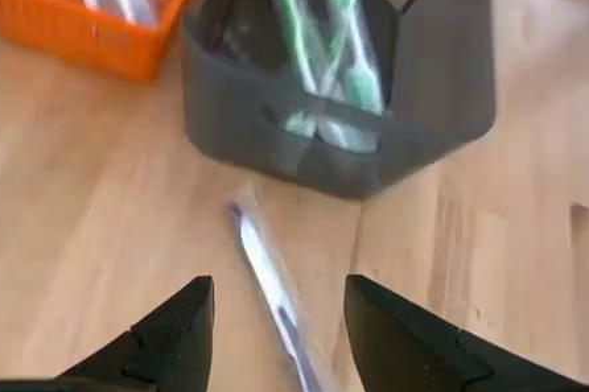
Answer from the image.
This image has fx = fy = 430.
Find the depth of the black bin near (432,33).
~260 mm.

State the gripper-frame displacement from the fingertips to the orange bin near (29,4).
104 mm to the left; 79 mm up; 115 mm forward.

If I'm looking through this camera, how far away is the toothbrush near (255,246)?
~222 mm.

Operator question: is the black bin near (432,33) on the right of the gripper?
Yes.

